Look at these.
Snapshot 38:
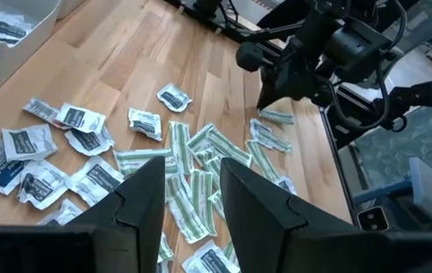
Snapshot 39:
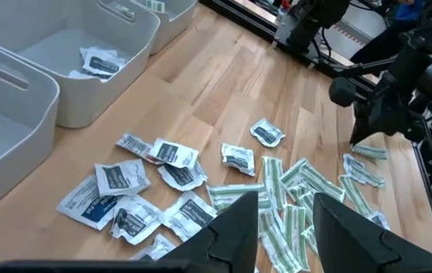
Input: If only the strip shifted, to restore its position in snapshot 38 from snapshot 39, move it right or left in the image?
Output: Left.
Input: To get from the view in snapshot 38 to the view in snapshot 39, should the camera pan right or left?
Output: Left.
